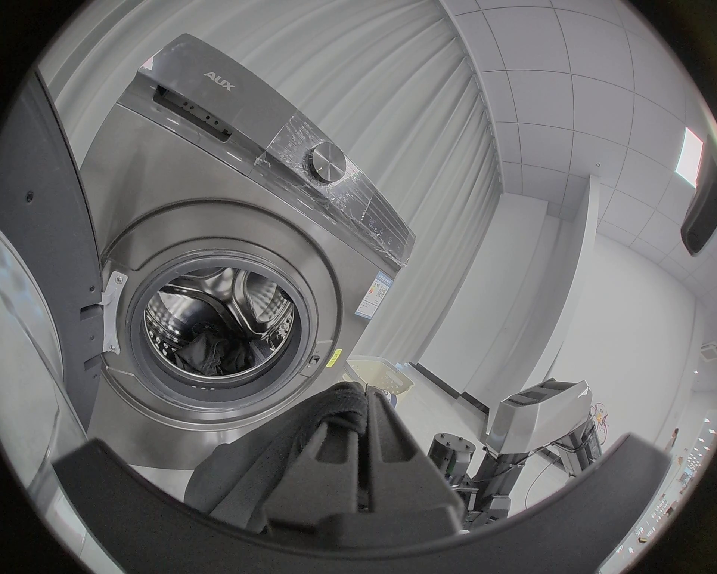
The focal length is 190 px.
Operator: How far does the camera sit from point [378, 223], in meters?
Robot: 0.359 meters or so.
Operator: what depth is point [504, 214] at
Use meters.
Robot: Approximately 2.258 meters.
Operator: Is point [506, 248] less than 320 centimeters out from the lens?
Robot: yes
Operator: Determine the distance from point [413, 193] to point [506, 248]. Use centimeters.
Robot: Straight line: 191.0 centimeters.
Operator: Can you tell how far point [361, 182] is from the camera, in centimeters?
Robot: Its depth is about 31.0 centimeters.
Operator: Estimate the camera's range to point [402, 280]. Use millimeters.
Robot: I'd say 1458 millimeters.
